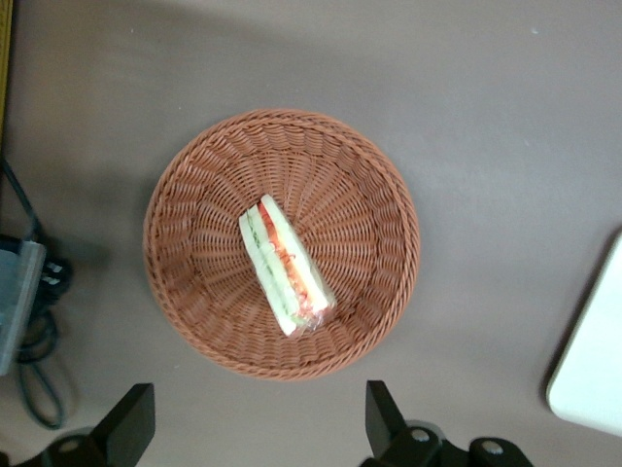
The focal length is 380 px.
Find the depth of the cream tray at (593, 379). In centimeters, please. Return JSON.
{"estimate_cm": 48.1}
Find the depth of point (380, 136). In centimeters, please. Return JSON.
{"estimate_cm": 43.4}
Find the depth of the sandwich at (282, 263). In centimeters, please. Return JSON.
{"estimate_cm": 36.3}
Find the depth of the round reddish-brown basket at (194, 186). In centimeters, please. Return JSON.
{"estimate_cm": 41.4}
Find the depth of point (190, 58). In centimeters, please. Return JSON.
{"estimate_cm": 41.9}
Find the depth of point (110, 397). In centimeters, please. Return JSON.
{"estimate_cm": 49.0}
